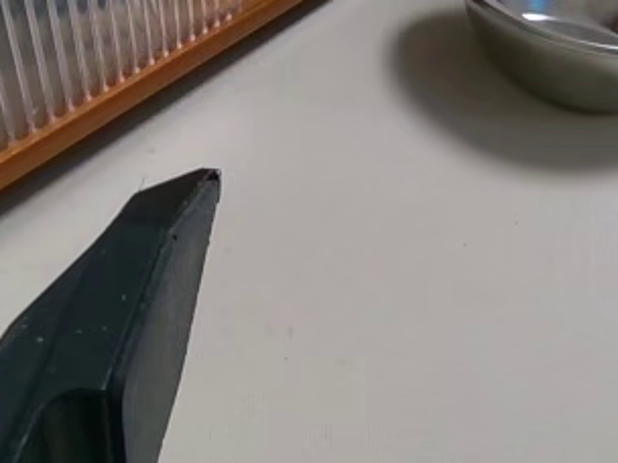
What's the z-distance of the point at 340,57 from the camera? Report lengths in centimetres. Leave out the unit.
Answer:
36.0
How far is the point at 51,429 from where the picture was taken? Report lengths in centimetres. Leave out the unit.
Answer:
7.1
Estimate depth: the point at 5,130. Report lengths in centimetres. Leave out the unit.
Answer:
27.0
How distant is the point at 425,98 from the point at 5,130? Report lengths in centimetres. Leave out the unit.
Answer:
16.2
Who's farther from the camera here, the point at 425,98 or the point at 529,269?
Answer:
point at 425,98
i need the depth for the point at 1,216
Report lengths in centimetres. Leave out the unit.
Answer:
27.7
What's the distance to the point at 120,35 from the camera position? Report lengths in centimetres. Leave out the unit.
Answer:
29.5
